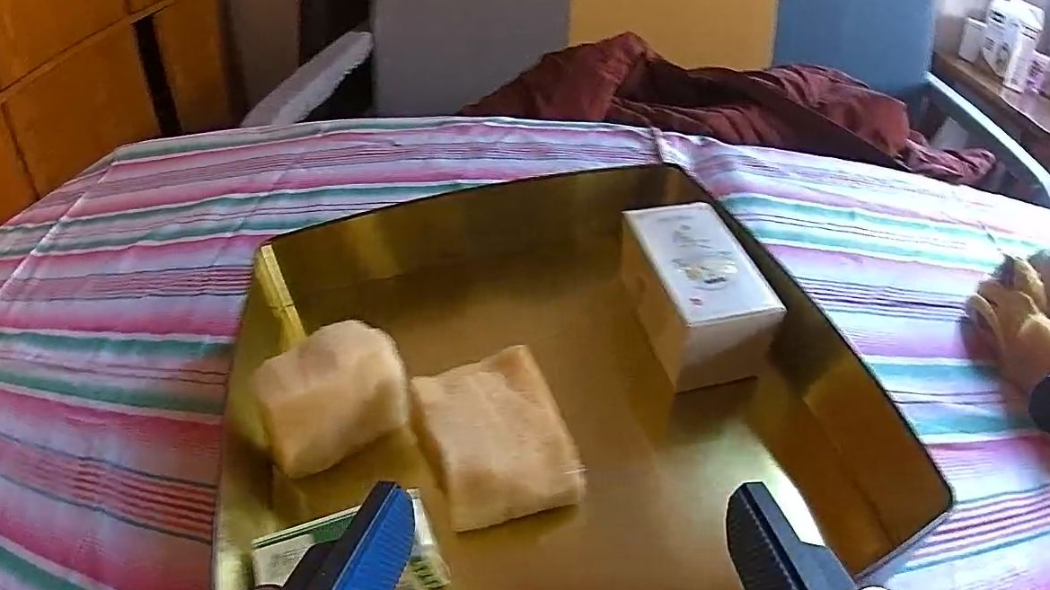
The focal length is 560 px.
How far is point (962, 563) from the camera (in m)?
0.21
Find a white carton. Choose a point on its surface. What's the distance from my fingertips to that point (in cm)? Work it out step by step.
Where the fingertips would meet: pixel (568, 485), depth ≈ 13.1 cm
White carton: pixel (708, 310), depth ≈ 25.1 cm
Ahead = object depth - fingertip depth = 25.1 - 13.1 = 12.0 cm
Right of the fingertips ≈ 6.5 cm
Down from the fingertips ≈ -4.9 cm
Distance = √(ahead² + right² + down²) = √(12.0² + 6.5² + (-4.9)²) = 14.5 cm
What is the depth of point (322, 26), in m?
0.92
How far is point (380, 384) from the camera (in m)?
0.23
